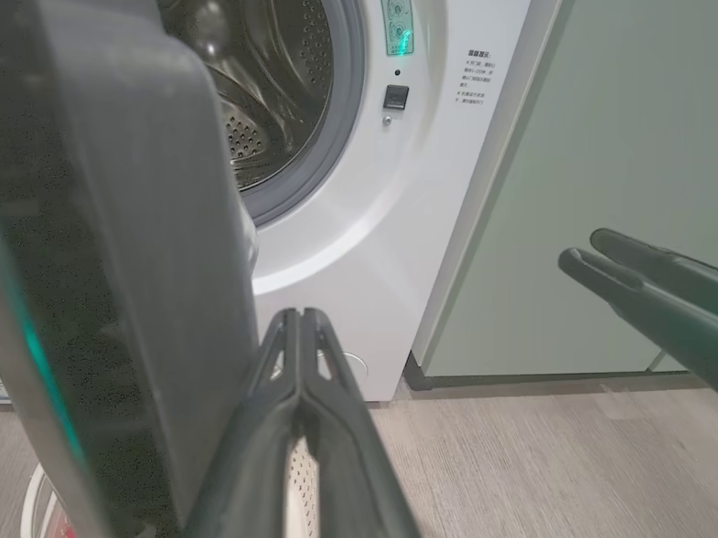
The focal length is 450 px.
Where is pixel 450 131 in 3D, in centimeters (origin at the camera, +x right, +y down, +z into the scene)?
(8.9, -13.6, 45.6)

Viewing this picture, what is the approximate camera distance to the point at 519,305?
2.122 feet

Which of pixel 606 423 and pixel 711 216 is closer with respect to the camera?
pixel 711 216

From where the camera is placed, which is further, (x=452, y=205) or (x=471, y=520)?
(x=471, y=520)

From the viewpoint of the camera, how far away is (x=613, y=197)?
0.559 m

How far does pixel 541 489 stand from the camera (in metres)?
0.690

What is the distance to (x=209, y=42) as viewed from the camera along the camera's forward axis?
0.720 metres

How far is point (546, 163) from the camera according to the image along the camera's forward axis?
0.509 metres

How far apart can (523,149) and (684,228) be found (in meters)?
0.291

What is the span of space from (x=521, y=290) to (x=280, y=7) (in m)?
0.560

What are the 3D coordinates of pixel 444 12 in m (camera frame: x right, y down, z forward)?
(0.072, -0.219, 0.388)

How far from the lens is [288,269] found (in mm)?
546

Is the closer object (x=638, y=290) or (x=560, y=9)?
(x=638, y=290)

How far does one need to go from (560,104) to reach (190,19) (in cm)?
57.6

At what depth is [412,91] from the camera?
44.1cm

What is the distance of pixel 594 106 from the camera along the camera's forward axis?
1.571 feet

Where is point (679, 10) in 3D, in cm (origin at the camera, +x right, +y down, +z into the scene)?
(29.8, -24.2, 43.5)

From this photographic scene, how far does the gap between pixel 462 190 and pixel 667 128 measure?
23.3cm

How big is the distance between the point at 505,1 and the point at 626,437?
0.739m

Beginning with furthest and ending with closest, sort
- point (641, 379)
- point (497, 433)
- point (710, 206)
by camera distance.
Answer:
point (641, 379) → point (497, 433) → point (710, 206)

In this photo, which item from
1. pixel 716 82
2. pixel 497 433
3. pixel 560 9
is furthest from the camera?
pixel 497 433

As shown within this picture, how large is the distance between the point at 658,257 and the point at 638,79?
357 millimetres

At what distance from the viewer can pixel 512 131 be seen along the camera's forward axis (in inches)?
19.08
